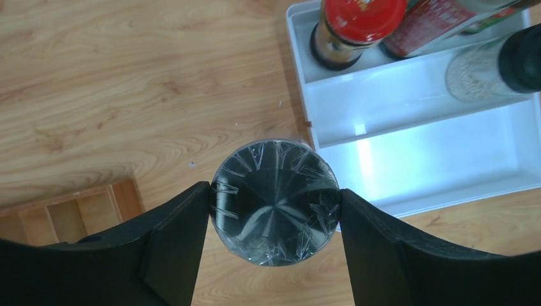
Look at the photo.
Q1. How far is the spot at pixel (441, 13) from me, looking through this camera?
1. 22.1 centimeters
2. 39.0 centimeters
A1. 1. 22.1 centimeters

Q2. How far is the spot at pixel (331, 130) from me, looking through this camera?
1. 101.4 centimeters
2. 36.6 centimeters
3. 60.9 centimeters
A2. 2. 36.6 centimeters

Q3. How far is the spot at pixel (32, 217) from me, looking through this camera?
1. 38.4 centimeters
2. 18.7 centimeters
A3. 1. 38.4 centimeters

